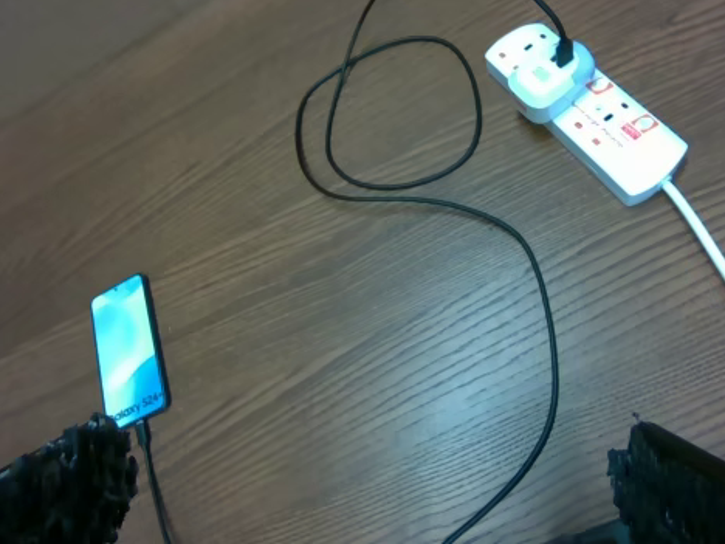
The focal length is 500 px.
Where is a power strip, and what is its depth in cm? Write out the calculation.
Pixel: (612, 134)
Endpoints: (557, 137), (610, 81)
Size in pixels = √((610 - 557)² + (137 - 81)²) = 77 px
Real size ≈ 6.7 cm
Distance from the camera = focal length × real size / size in pixels = 500 × 6.7 / 77 = 43.5 cm
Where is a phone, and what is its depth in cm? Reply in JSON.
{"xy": [124, 320], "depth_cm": 55.0}
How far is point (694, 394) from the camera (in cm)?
36.7
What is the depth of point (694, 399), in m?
0.366
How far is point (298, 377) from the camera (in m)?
0.471
